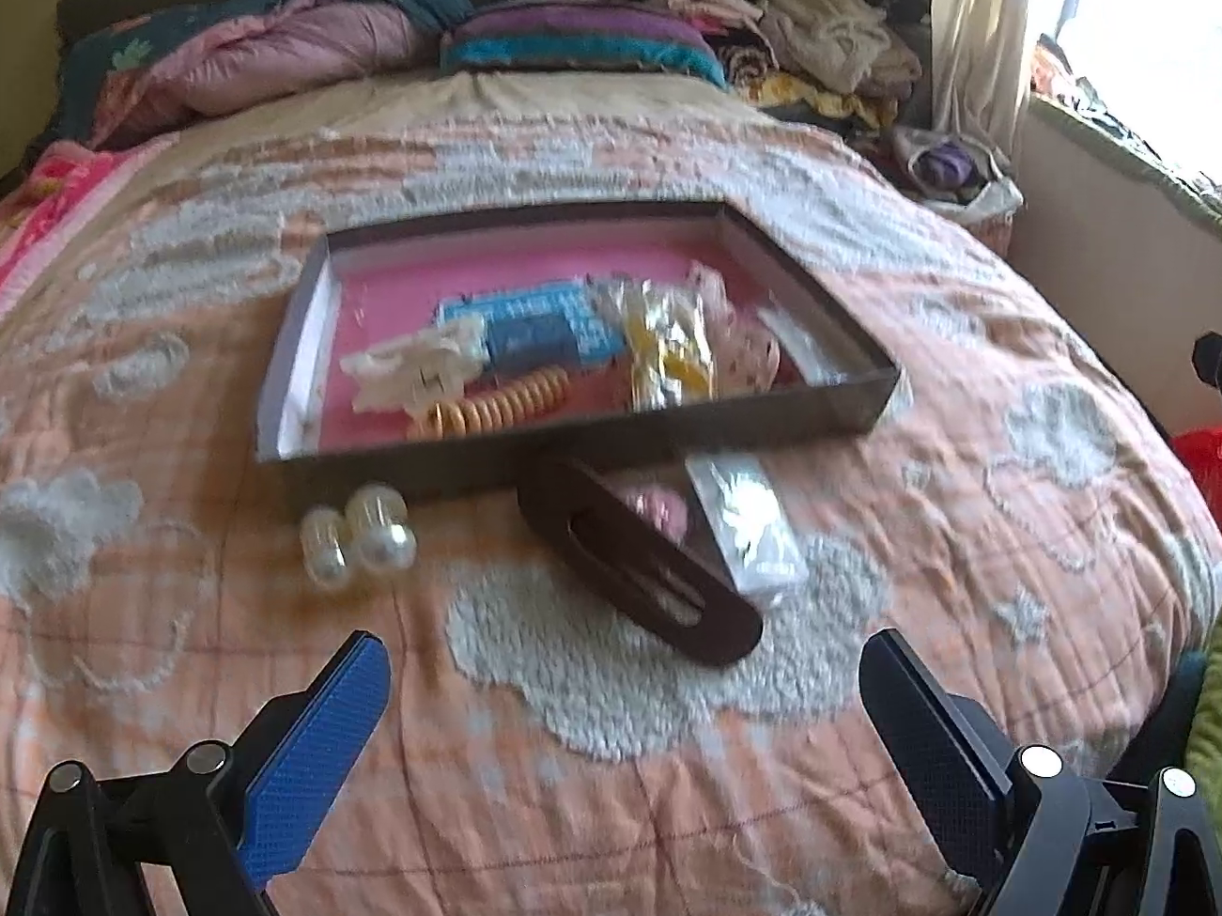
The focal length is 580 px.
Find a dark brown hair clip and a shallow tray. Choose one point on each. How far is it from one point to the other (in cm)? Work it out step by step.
Dark brown hair clip: at (636, 572), depth ≈ 20.5 cm
Shallow tray: at (847, 411), depth ≈ 27.3 cm
Gap in the image plane ≈ 12.7 cm
Depth gap = 27.3 − 20.5 = 6.8 cm
Distance = √(gap in the image plane² + depth gap²) = √(12.7² + 6.8²) = 14.4 cm
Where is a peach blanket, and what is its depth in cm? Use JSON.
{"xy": [622, 821], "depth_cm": 16.4}
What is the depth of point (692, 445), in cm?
25.6
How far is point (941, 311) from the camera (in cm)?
40.0
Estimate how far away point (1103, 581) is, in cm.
24.5
